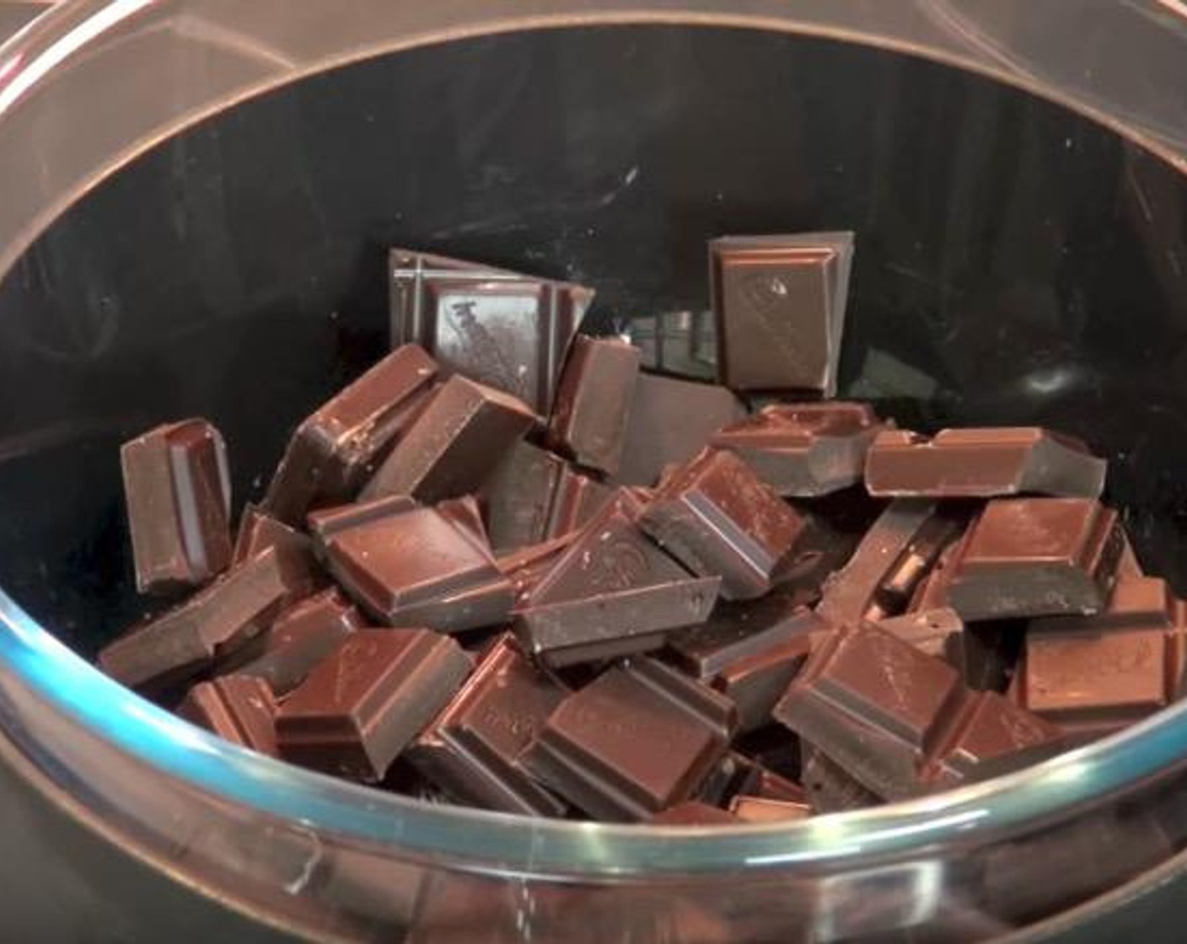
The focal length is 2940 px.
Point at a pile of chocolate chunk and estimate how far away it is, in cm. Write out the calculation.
Position in the image: (639, 565)
Endpoints: (131, 540), (1178, 607)
Span in the image = √((1178 - 131)² + (607 - 540)²) = 1049 px
True span ≈ 15.5 cm
Depth = focal length × true span / span in the image = 2940 × 15.5 / 1049 = 43.4 cm
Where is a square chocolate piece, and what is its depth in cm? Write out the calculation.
Position in the image: (486, 321)
Endpoints: (392, 285), (565, 349)
Span in the image = √((565 - 392)² + (349 - 285)²) = 184 px
True span ≈ 3.0 cm
Depth = focal length × true span / span in the image = 2940 × 3.0 / 184 = 47.9 cm
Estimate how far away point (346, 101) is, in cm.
47.1
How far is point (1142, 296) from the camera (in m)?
0.461
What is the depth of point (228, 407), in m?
0.472
